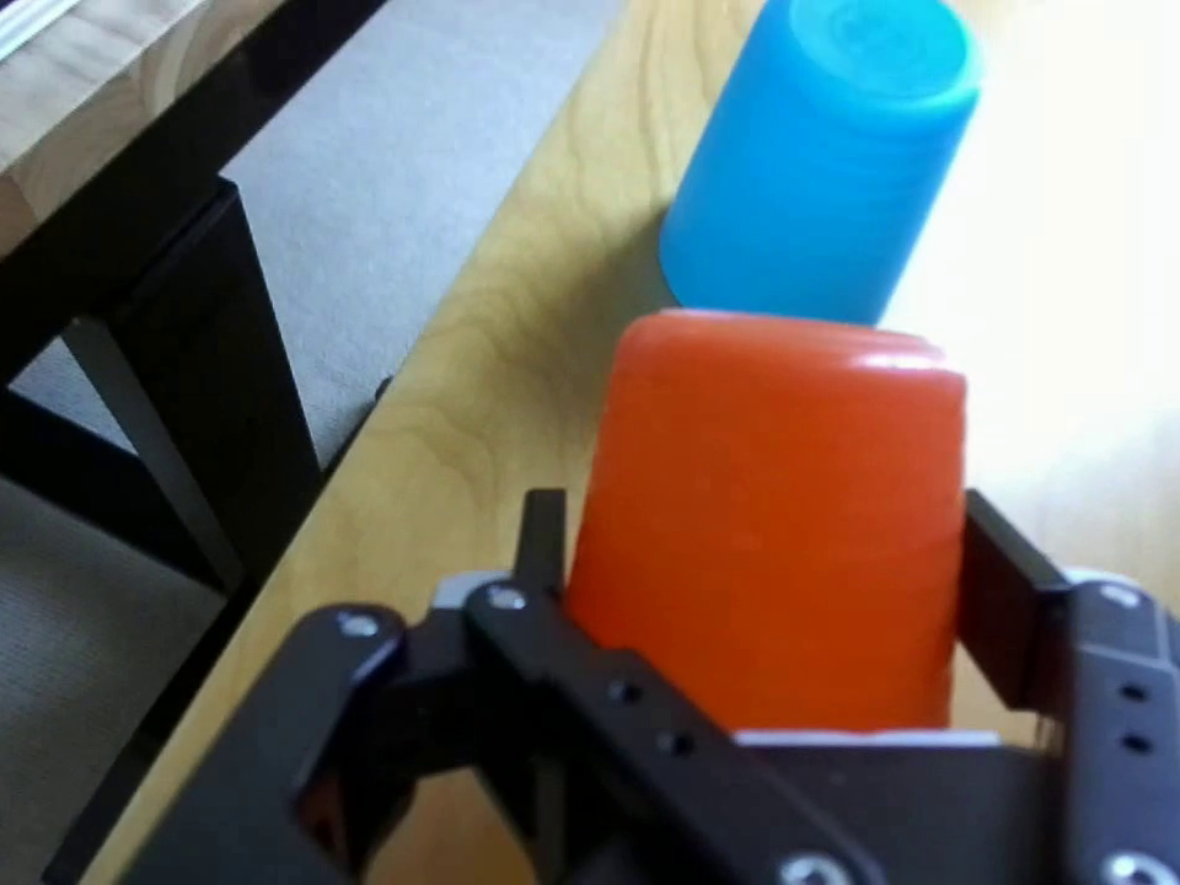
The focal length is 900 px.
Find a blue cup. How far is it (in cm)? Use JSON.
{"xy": [820, 184], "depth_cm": 21.8}
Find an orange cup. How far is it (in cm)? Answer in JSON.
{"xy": [783, 478], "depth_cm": 13.4}
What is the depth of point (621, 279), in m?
0.278
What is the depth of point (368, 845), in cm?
10.9
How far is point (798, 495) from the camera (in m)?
0.133
